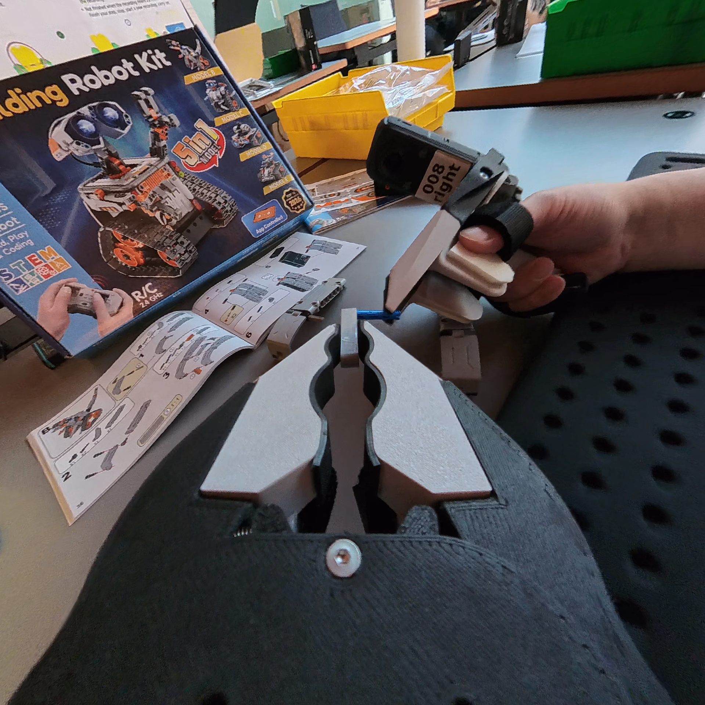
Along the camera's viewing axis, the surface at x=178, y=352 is 278 millimeters out.
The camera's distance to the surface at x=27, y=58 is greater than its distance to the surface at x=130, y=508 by 254 millimeters.
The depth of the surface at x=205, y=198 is 330 millimeters.
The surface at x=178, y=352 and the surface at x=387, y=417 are 262 millimeters apart.
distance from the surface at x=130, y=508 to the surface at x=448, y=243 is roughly 167 millimeters
